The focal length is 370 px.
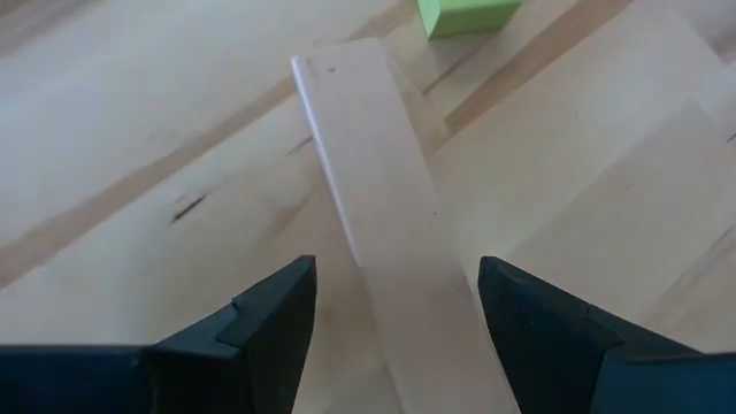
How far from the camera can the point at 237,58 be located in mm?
128

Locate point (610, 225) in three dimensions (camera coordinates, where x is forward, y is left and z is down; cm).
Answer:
(13.5, -8.7, 0.6)

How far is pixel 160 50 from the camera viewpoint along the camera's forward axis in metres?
0.125

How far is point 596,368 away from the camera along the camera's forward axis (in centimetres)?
6.2

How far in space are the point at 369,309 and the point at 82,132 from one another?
0.357ft

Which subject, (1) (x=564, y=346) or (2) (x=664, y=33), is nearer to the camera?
(1) (x=564, y=346)

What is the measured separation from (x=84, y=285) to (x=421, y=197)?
0.110 m

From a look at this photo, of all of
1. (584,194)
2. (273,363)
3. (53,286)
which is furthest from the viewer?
(584,194)

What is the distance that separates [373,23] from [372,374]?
12.2 centimetres

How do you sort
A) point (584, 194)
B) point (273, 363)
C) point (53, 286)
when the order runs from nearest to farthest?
point (273, 363) → point (53, 286) → point (584, 194)

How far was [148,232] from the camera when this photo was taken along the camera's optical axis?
0.384ft

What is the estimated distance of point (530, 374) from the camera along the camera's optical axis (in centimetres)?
8.1

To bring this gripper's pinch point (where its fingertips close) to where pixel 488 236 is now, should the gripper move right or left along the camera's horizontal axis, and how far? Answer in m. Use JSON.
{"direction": "right", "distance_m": 0.031}

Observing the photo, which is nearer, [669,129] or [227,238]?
[227,238]

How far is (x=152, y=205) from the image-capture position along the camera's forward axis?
118 mm

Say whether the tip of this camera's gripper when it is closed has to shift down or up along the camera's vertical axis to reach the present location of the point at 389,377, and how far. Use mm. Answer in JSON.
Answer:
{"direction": "down", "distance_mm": 35}

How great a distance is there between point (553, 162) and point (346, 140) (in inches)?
3.00

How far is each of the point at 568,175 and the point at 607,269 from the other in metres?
0.037

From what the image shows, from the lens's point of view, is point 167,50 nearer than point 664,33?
Yes

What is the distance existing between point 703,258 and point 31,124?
237 mm

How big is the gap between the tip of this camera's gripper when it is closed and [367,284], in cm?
1.8

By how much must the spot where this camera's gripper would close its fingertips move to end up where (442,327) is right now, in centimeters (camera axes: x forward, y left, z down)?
(1.4, -1.4, 2.0)

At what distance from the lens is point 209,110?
0.124 meters

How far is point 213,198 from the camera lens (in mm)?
121

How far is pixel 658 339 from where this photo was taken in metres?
0.063

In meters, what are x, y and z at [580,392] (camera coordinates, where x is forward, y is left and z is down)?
(0.066, -0.037, 0.032)

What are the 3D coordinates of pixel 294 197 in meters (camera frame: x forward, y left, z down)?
(0.124, 0.025, -0.004)
